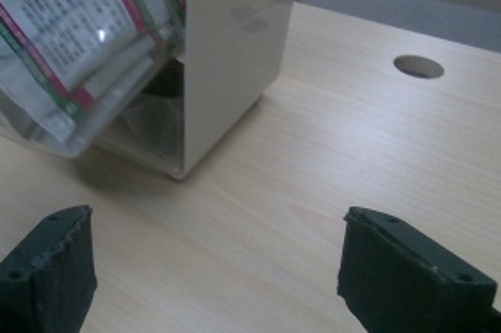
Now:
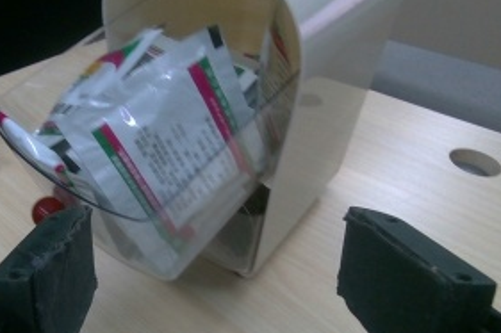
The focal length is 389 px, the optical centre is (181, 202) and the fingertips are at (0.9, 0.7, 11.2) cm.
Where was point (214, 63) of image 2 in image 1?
out of view
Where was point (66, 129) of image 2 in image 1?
out of view
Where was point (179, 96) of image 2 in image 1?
out of view
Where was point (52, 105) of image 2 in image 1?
out of view
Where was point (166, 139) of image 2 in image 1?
out of view
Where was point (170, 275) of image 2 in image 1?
[70, 150]
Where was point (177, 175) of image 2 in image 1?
[59, 23]
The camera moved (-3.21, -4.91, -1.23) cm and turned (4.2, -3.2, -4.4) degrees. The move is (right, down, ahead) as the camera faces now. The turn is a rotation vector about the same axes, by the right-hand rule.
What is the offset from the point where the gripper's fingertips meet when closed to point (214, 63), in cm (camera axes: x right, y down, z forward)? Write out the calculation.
Same point in image 1: out of view, so can't triangulate
Estimated depth ≈ 17.4 cm
Right of the camera = (x - centre x) · depth / focal length = (214 - 181) · 17.4 / 389 = 1.5 cm
Down from the camera = (y - centre y) · depth / focal length = (63 - 202) · 17.4 / 389 = -6.2 cm
From the fingertips = (right, down, depth) - fingertips = (1.5, -6.2, 17.4) - (0.9, 0.7, 11.2) = (0.6, -6.9, 6.2) cm
Would closing now pinch that exact spot? no
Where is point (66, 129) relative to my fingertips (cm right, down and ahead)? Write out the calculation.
Same point in image 1: out of view, so can't triangulate
Estimated depth ≈ 14.9 cm
Right of the camera = (x - centre x) · depth / focal length = (66 - 181) · 14.9 / 389 = -4.4 cm
Down from the camera = (y - centre y) · depth / focal length = (129 - 202) · 14.9 / 389 = -2.8 cm
From the fingertips = (right, down, depth) - fingertips = (-4.4, -2.8, 14.9) - (0.9, 0.7, 11.2) = (-5.3, -3.5, 3.7) cm
Would closing now pinch that exact spot? no
